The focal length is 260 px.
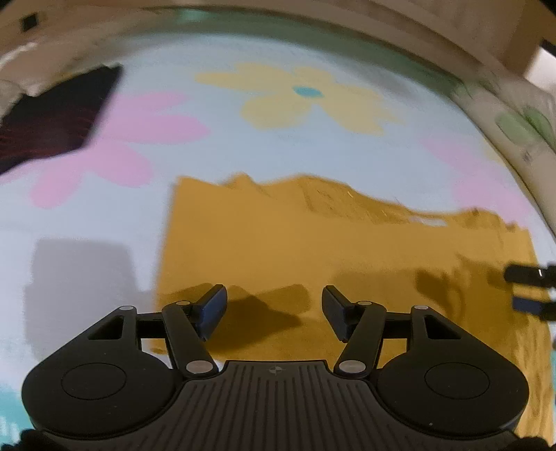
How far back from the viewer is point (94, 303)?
132 mm

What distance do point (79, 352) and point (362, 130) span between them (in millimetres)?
354

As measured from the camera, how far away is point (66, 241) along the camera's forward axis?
14.9 cm

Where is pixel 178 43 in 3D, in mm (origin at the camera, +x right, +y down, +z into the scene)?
(-211, -411, 416)

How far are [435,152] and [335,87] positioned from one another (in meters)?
0.20

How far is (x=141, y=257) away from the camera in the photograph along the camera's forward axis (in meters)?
0.16

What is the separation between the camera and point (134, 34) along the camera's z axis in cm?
45.2

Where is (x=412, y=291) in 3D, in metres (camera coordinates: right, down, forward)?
(0.107, 0.045, 0.179)

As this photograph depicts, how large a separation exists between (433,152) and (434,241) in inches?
7.78

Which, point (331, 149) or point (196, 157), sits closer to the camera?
point (196, 157)

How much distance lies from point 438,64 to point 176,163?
3.298 feet

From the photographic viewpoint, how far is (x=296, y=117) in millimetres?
296

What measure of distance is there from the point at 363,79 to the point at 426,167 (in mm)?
287

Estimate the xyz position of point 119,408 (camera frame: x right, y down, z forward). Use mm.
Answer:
(-35, 39, 40)

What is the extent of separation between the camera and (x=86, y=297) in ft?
0.43

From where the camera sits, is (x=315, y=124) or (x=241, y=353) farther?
(x=315, y=124)

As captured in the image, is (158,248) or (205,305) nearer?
(205,305)

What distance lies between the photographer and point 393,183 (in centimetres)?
25.6

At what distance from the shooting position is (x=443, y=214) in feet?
0.80

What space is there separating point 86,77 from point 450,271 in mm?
556

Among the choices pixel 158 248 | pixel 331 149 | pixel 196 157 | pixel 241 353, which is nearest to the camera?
pixel 241 353

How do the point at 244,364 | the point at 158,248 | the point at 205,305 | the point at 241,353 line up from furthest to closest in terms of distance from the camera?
the point at 158,248
the point at 241,353
the point at 205,305
the point at 244,364

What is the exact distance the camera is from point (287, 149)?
25.2cm
